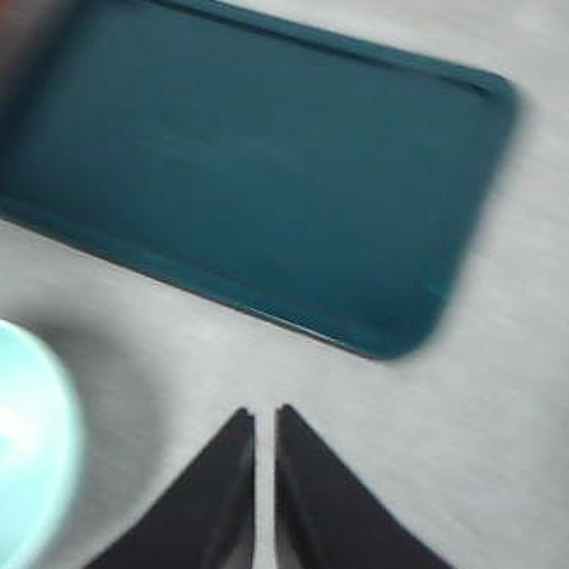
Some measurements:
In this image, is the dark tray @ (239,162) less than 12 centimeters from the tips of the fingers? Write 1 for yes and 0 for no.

0

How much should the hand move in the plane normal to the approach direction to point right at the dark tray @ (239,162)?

left by 1.2 centimeters / down by 3.6 centimeters

